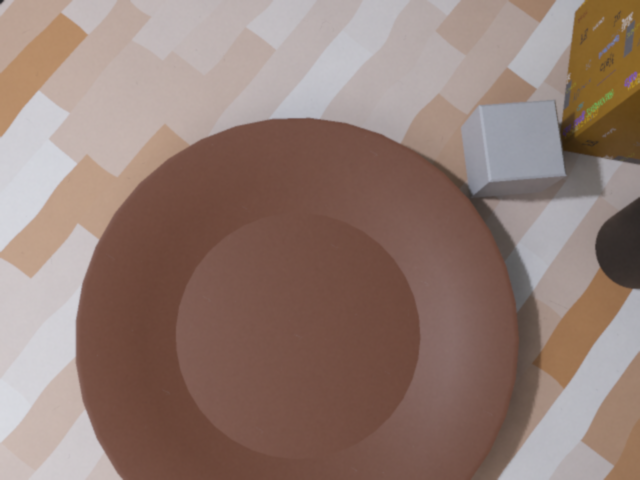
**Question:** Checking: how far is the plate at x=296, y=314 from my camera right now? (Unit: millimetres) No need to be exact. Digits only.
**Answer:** 469

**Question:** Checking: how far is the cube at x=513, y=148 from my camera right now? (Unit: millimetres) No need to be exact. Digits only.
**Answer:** 451

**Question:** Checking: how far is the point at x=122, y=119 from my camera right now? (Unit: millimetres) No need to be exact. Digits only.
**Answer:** 484

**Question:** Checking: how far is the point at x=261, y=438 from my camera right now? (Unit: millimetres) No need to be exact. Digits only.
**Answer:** 456

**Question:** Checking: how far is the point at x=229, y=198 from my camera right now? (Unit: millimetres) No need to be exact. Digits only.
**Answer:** 471

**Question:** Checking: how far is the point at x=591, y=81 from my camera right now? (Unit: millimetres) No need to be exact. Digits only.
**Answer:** 460

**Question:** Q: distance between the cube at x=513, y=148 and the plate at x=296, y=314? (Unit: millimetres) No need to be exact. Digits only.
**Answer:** 156

